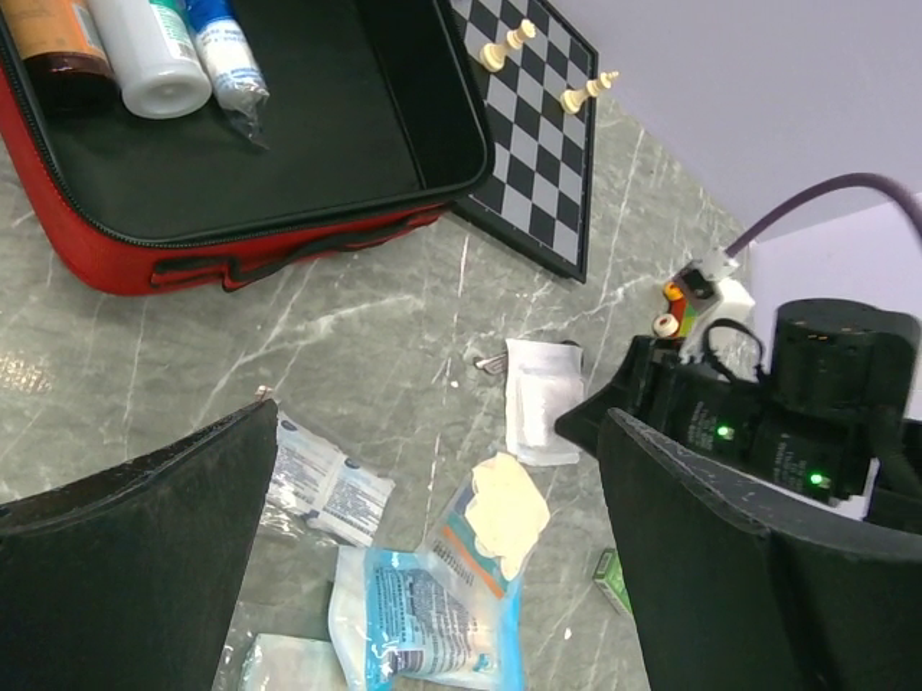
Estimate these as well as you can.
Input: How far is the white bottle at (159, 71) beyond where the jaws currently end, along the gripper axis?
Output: about 8.4 inches
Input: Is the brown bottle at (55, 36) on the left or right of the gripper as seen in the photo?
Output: left
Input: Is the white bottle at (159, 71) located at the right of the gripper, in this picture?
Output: no
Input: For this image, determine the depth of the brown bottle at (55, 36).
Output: about 10.5 inches
